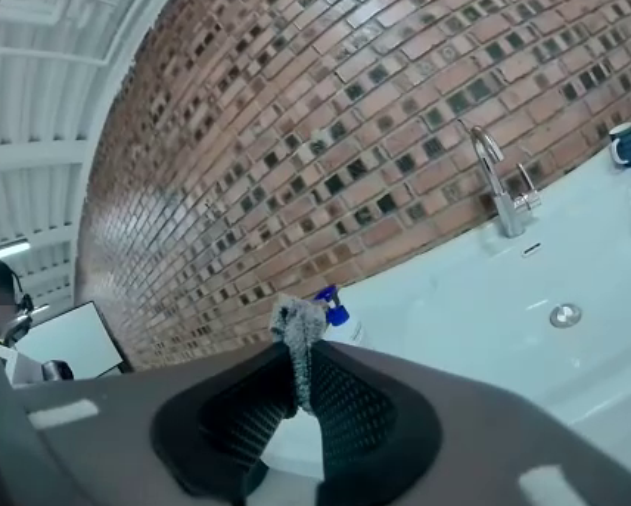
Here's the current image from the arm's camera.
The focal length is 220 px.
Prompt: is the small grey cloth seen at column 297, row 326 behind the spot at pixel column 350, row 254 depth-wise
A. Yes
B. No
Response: B

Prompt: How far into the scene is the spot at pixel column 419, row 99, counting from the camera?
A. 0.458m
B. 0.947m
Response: A

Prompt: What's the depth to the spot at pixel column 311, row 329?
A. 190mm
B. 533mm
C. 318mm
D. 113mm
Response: D

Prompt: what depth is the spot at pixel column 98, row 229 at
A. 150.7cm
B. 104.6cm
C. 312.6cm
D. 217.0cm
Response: A

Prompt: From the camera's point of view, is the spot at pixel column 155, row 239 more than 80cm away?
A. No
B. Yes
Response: B

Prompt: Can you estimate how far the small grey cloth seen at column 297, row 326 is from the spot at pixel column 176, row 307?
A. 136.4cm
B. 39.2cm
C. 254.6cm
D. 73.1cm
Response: A

